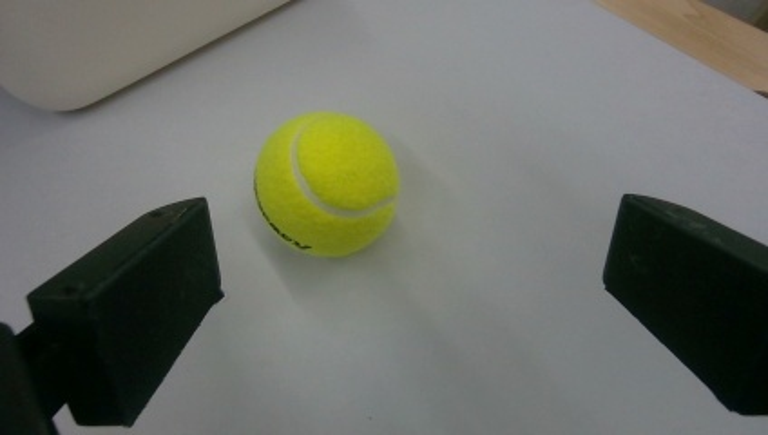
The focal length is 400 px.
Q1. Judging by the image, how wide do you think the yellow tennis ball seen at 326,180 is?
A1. 2.4 inches.

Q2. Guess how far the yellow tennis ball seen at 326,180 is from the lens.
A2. 6.2 inches.

